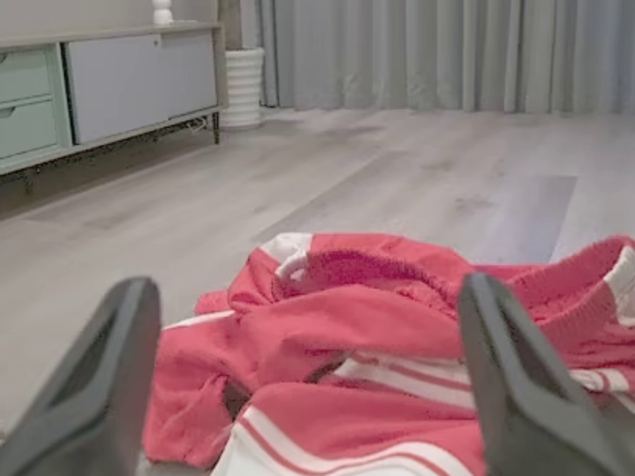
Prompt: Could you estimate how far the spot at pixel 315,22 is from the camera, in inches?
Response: Around 160.0 inches.

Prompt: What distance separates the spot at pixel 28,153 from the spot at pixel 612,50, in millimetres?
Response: Around 2689 millimetres.

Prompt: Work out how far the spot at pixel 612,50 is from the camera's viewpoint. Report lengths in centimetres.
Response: Around 358.5 centimetres.

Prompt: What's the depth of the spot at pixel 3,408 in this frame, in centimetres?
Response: Around 117.7 centimetres.

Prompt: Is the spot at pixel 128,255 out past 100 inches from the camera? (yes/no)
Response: No.

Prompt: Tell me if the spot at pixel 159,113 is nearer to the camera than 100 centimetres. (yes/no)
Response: No.

